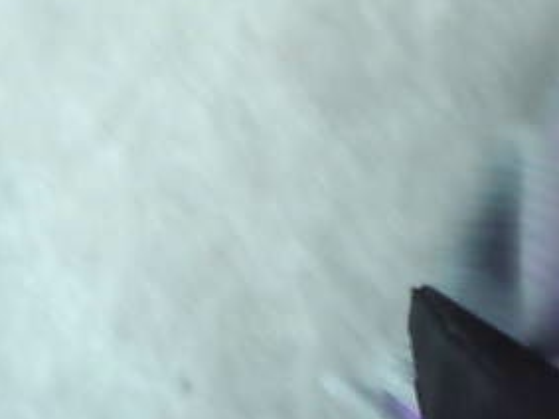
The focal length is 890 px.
**Question:** Does point x=123, y=283 sit beyond the 500mm mark from the camera? Return a boolean.
**Answer:** false

**Question:** quick q: point x=524, y=176 under 100mm from the cam? Return a boolean.
**Answer:** false

**Question:** Relative to the camera, is point x=32, y=190 nearer than point x=348, y=70? Return a boolean.
**Answer:** false

